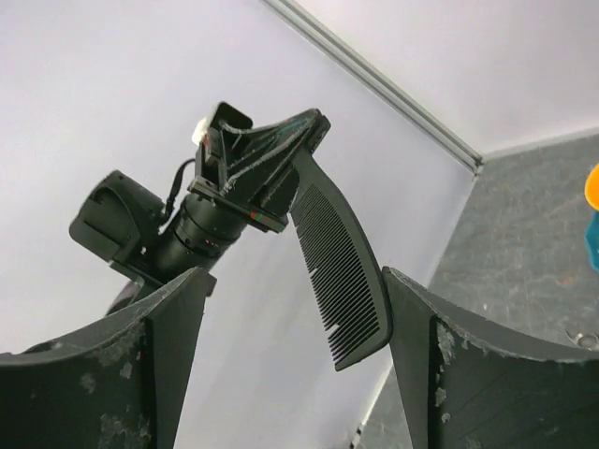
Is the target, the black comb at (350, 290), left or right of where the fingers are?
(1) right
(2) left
(1) right
